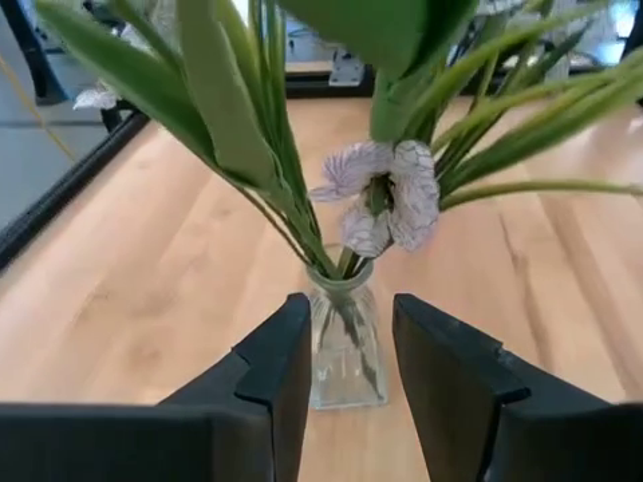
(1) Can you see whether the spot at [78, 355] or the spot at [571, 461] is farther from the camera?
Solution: spot at [78, 355]
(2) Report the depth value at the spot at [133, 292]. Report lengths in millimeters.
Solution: 406
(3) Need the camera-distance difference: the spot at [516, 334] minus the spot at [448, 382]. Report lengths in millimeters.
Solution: 272
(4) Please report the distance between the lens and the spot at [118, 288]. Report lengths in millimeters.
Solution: 411
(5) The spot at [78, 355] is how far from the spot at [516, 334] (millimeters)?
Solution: 357
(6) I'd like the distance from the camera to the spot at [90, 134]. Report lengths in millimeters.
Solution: 2624
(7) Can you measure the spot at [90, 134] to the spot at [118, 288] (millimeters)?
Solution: 2625
